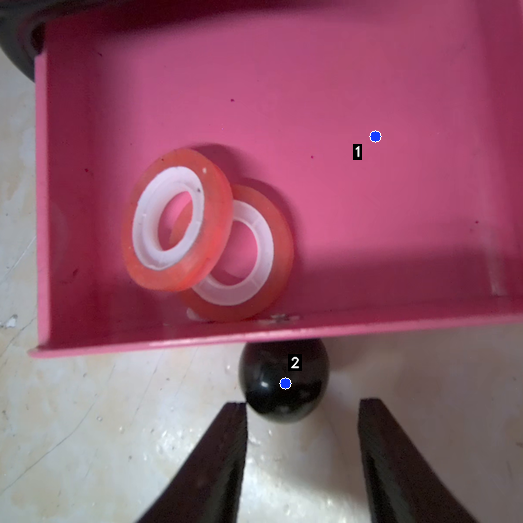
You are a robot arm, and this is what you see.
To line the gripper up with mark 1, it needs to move 3 cm to the right.
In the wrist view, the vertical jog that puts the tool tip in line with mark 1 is 8 cm up.
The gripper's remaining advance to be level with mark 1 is 6 cm.
